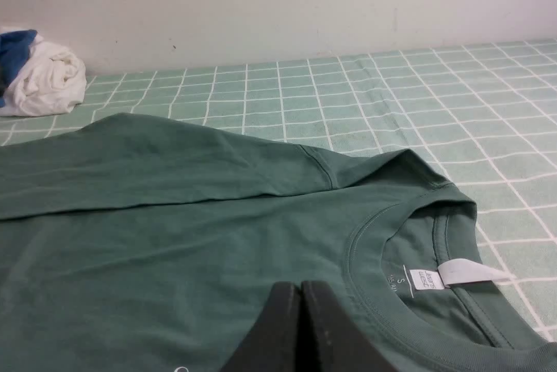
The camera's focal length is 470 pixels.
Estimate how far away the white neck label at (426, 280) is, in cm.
30.8
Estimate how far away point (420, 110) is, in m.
0.548
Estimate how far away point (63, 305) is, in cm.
32.7
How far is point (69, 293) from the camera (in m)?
0.336
